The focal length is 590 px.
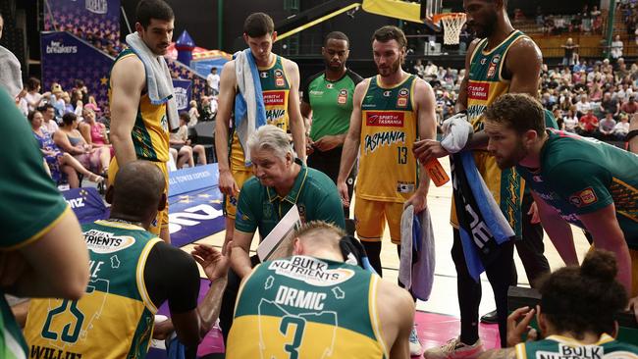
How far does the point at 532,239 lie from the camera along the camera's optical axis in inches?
159

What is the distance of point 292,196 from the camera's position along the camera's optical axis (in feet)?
9.48

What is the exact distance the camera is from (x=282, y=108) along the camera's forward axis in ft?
13.8

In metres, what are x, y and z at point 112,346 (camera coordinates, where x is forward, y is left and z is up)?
(1.98, 0.69, -0.56)

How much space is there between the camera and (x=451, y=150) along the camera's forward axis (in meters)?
3.08

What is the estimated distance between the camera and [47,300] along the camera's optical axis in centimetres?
199

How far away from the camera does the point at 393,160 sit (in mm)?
3873

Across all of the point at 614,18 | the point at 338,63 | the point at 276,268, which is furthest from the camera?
the point at 614,18

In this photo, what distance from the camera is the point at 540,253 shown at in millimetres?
4012

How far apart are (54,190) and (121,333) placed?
1159 millimetres

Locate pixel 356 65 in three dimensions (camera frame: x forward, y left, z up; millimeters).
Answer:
(19984, -1275, 3857)

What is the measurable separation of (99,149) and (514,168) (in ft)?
22.5

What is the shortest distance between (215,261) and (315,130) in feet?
8.79

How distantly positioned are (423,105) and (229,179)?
1.34 m

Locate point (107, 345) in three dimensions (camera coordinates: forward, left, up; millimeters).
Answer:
(1970, 703, -553)

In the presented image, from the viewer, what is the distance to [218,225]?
684 cm

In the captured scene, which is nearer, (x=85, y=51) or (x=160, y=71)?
(x=160, y=71)

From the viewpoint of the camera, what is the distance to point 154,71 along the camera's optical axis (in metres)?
3.41

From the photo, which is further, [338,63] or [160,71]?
[338,63]

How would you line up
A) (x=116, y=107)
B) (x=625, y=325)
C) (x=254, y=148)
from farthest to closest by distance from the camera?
(x=116, y=107), (x=254, y=148), (x=625, y=325)

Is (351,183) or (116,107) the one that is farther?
(351,183)

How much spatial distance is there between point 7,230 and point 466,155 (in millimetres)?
2599

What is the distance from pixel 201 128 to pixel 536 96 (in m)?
10.1
